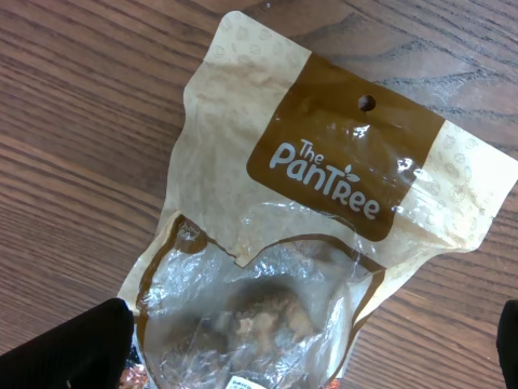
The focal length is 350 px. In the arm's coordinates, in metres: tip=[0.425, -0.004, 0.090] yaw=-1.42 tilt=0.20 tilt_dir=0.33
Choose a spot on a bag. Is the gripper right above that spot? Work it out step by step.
Bag: pixel (332, 185)
Going straight down, the gripper lands at: (314, 231)
Error right in the picture ≈ 0.008 m
Error up in the picture ≈ 0.021 m
Picture right, in the arm's axes = (cos(yaw), sin(yaw)) = (cos(-1.42), sin(-1.42)) = (0.150, -0.989)
Picture up, in the arm's axes = (-sin(yaw), cos(yaw)) = (0.989, 0.150)
Move = error right × picture right + error up × picture up = 0.008 × (0.150, -0.989) + 0.021 × (0.989, 0.150) = (0.022, -0.005) m
Goal = tip + move = (0.425, -0.004) + (0.022, -0.005) = (0.447, -0.009) m
Length of the move = √(0.022² + (-0.005)²) = 0.023 m
Lined up (within 0.02 m)? 0.023 ≥ 0.02, so no
